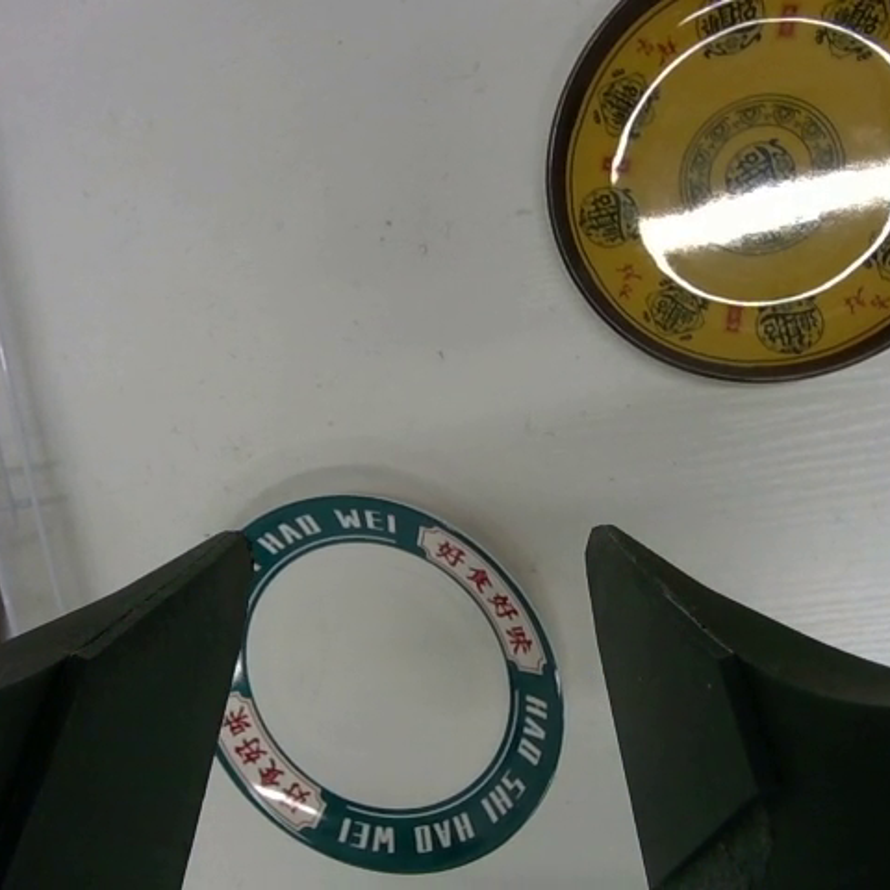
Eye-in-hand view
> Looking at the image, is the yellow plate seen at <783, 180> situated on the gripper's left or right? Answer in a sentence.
For the yellow plate seen at <783, 180>, it's right.
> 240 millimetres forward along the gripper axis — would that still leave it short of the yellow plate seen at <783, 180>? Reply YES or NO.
NO
